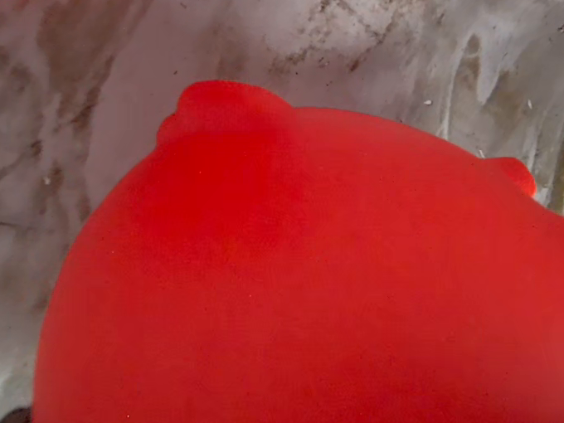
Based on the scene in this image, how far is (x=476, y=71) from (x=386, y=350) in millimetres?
127

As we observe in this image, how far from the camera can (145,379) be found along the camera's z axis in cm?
7.6

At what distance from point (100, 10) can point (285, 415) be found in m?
0.108

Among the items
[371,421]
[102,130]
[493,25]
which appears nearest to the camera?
[371,421]

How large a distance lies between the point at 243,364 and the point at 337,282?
0.015m

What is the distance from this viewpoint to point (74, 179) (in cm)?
14.8

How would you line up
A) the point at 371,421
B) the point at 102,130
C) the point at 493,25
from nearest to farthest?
the point at 371,421, the point at 102,130, the point at 493,25

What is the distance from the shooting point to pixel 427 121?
174 millimetres

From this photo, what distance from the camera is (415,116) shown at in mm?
172

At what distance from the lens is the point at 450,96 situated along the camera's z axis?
0.174 metres

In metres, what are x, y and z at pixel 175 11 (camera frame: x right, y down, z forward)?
(-0.028, -0.050, 0.145)

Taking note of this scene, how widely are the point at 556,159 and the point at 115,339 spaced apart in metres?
0.167

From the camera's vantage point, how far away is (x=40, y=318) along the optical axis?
0.505ft

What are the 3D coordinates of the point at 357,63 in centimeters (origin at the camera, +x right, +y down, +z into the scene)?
(2.3, -4.2, 16.3)

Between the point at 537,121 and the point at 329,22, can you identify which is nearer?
the point at 329,22

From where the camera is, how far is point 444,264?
0.077 meters

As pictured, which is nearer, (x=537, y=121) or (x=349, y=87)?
(x=349, y=87)

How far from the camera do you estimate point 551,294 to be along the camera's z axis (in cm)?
7.7

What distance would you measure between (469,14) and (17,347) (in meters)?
0.157

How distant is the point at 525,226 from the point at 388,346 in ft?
0.091

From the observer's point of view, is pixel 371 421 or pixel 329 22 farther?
pixel 329 22

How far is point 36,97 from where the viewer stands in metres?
0.141

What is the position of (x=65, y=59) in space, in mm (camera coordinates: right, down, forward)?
(-54, -36, 141)
